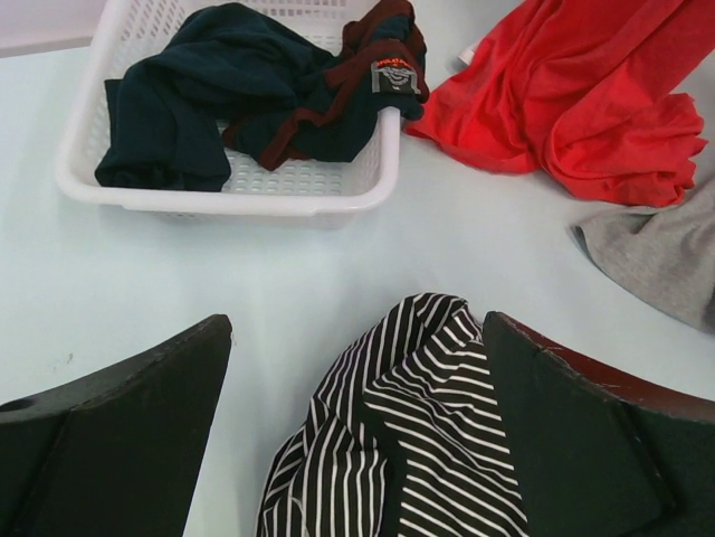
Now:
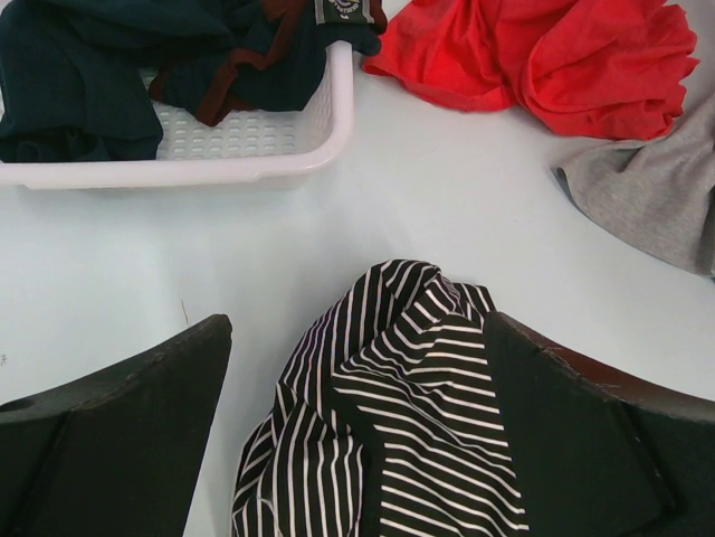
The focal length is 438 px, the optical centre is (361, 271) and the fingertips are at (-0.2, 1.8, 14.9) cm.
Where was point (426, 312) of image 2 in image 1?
[453, 335]
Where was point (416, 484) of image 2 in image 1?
[433, 505]
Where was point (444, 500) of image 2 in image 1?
[459, 523]
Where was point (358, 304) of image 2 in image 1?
[391, 329]
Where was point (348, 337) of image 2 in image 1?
[380, 357]
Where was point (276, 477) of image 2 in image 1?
[307, 480]
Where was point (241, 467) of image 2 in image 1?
[272, 472]
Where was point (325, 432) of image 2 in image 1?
[353, 444]
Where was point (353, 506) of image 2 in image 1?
[374, 517]
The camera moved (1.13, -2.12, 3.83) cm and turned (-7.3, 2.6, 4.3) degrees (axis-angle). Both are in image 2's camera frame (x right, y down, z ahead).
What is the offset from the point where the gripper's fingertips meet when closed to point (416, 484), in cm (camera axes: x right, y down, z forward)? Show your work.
Match in image 1: (433, 505)
Lens distortion: small
Without the rotation = (433, 505) rotated by (7.3, -2.6, -4.3) degrees = (424, 431)
Shift in y = 431 - 484 = -53 px
Pixels from centre = 431 - 271 = 160 px
Depth = (focal length * move down - pixels from centre * move ahead) / shift = (438 * (-2.12) - 160 * 3.83) / (-53) = (-928.56 - 612.8) / (-53) = -1541.36 / (-53) = 29.1 cm
Right of the camera ≈ 3.7 cm
Down from the camera ≈ 14.3 cm
Offset = (right, down, depth) - fingertips = (3.7, 14.3, 29.1) - (-0.2, 1.8, 14.9) = (3.9, 12.5, 14.2) cm
Between the fingers? no
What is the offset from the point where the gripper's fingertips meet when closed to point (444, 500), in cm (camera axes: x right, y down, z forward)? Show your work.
Match in image 1: (459, 523)
Lens distortion: small
Without the rotation = (459, 523) rotated by (7.3, -2.6, -4.3) degrees = (448, 445)
Shift in y = 445 - 500 = -55 px
Pixels from centre = 445 - 271 = 174 px
Depth = (focal length * move down - pixels from centre * move ahead) / shift = (438 * (-2.12) - 174 * 3.83) / (-55) = (-928.56 - 666.42) / (-55) = -1594.98 / (-55) = 29.0 cm
Right of the camera = (x - centre x) * depth / focal length = (444 - 361) * 29.0 / 438 = 5.5 cm
Down from the camera = (y - centre y) * depth / focal length = (500 - 271) * 29.0 / 438 = 15.2 cm
Offset = (right, down, depth) - fingertips = (5.5, 15.2, 29.0) - (-0.2, 1.8, 14.9) = (5.7, 13.4, 14.1) cm
Between the fingers? no
